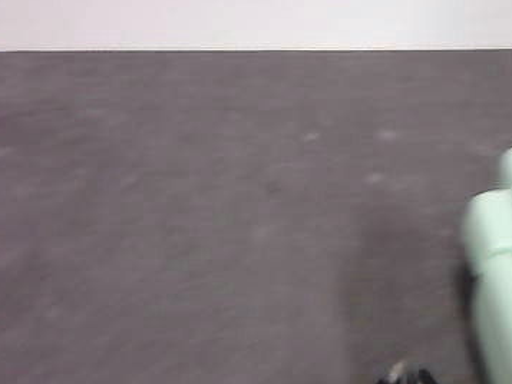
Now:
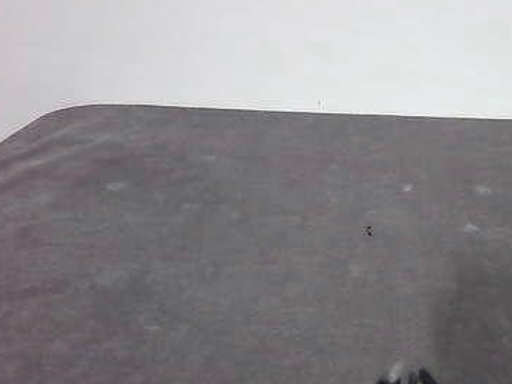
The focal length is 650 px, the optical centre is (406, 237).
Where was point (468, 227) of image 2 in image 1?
[372, 177]
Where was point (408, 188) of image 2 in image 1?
[310, 137]
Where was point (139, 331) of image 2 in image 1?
[40, 318]
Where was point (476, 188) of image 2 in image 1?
[379, 132]
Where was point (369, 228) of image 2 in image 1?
[272, 185]
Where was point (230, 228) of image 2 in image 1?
[127, 194]
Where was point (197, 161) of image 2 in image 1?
[85, 116]
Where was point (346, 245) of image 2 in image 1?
[250, 206]
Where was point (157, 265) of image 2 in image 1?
[51, 242]
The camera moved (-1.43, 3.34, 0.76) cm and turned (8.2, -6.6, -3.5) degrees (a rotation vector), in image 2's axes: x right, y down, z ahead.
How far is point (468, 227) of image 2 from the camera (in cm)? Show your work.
In image 1: (372, 177)
Lens distortion: small
Corrected for the turn = (372, 177) rotated by (-8.2, 6.6, 3.5) degrees = (448, 271)
Shift in y = 271 - 227 = 44 px
Pixels from centre = 271 - 237 = 34 px
Depth = (focal length * move down - pixels from centre * move ahead) / shift = (650 * 3.34 - 34 * 0.76) / 44 = (2171 - 25.84) / 44 = 2145.16 / 44 = 48.8 cm
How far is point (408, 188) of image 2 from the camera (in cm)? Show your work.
In image 1: (310, 137)
Lens distortion: small
Corrected for the turn = (310, 137) rotated by (-8.2, 6.6, 3.5) degrees = (390, 228)
Shift in y = 228 - 188 = 40 px
Pixels from centre = 228 - 237 = -9 px
Depth = (focal length * move down - pixels from centre * move ahead) / shift = (650 * 3.34 - (-9) * 0.76) / 40 = (2171 - (-6.84)) / 40 = 2177.84 / 40 = 54.4 cm
